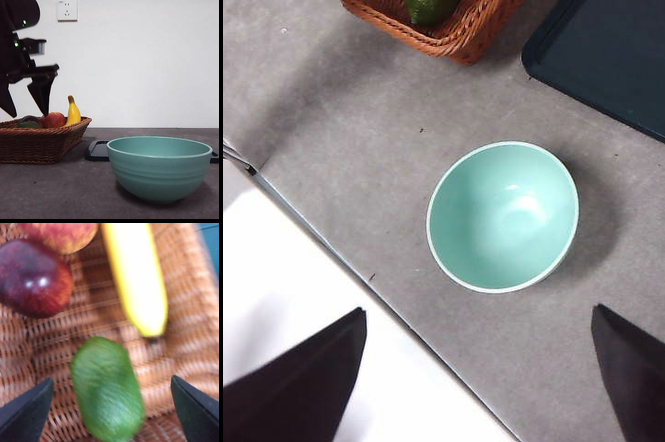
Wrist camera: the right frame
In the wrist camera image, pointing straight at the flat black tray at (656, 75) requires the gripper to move up.
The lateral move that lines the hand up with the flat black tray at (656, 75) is 152 mm to the right.
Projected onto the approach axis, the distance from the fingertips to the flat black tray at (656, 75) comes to 274 mm.
